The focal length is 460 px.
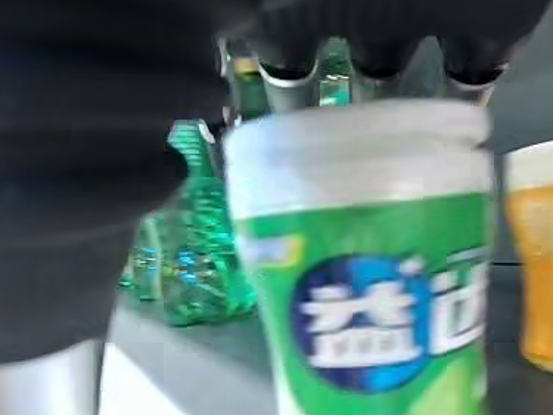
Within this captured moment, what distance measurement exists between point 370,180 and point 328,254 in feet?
0.051

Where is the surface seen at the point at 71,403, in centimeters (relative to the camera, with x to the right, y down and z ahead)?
(-3.1, 3.0, 7.0)

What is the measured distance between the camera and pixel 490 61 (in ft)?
0.328

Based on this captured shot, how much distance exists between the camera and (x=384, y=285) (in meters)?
0.083

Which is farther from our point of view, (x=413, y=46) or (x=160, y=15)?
(x=413, y=46)

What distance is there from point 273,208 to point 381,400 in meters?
0.043

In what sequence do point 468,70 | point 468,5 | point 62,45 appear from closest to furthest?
point 62,45 < point 468,5 < point 468,70

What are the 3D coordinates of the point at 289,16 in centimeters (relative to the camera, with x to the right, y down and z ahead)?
(0.3, -3.1, 8.3)

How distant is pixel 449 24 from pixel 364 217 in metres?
0.036

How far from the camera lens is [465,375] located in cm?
9.2

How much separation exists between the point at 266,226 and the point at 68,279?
3.7cm

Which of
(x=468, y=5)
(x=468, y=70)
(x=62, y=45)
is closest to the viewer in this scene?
(x=62, y=45)

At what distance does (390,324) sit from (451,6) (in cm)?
5.5

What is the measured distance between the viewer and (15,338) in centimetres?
6.3

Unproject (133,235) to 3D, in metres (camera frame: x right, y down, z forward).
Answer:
(-0.020, 0.004, 0.069)

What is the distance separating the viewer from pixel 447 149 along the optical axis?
0.283 feet

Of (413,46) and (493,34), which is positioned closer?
(493,34)

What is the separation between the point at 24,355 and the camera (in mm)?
65

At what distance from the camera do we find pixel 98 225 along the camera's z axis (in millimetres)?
62

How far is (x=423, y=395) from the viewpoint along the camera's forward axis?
0.085 meters

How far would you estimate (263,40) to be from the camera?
99 mm

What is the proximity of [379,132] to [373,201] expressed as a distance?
1.2 centimetres

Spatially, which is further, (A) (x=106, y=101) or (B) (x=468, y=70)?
(B) (x=468, y=70)
